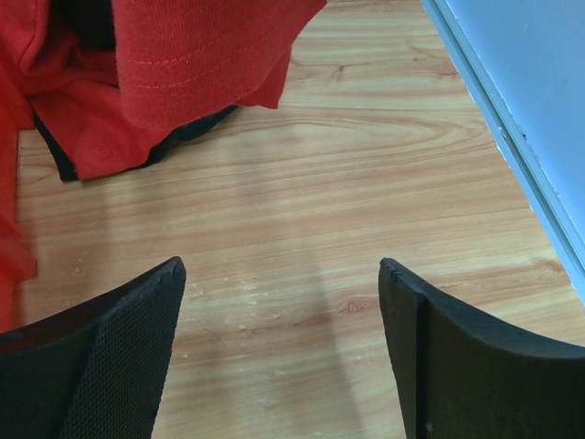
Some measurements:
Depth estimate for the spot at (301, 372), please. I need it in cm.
19.2 cm
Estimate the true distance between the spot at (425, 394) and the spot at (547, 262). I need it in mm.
201 mm
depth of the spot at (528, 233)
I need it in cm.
25.5 cm
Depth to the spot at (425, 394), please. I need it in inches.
3.7 in
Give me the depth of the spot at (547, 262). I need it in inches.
9.7 in
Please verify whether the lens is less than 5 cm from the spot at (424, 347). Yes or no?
no
